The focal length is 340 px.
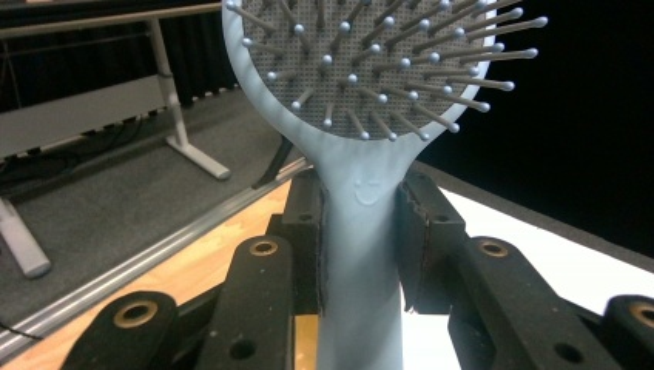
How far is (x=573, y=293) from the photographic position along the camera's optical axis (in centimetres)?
36.5

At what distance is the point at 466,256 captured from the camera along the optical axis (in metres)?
0.068

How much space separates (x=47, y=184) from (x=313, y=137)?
6.419ft

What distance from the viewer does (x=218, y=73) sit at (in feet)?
7.709

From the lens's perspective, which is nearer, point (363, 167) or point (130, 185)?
point (363, 167)

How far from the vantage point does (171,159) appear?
1741 millimetres

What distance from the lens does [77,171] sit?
1625 millimetres

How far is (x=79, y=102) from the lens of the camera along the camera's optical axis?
4.549 ft

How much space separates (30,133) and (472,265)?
1732 mm

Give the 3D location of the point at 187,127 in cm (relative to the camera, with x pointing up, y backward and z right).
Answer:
(35.2, -202.0, -84.5)

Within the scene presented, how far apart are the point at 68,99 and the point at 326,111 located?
5.511 feet

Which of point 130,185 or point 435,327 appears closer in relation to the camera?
point 435,327

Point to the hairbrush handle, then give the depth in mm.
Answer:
(363, 255), 93 mm

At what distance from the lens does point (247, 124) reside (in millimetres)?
2091

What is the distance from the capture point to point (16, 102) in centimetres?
132.7

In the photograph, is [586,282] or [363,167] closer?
[363,167]

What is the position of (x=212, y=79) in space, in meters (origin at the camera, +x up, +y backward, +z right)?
(0.740, -2.330, -0.802)

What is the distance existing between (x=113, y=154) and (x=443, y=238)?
2050mm
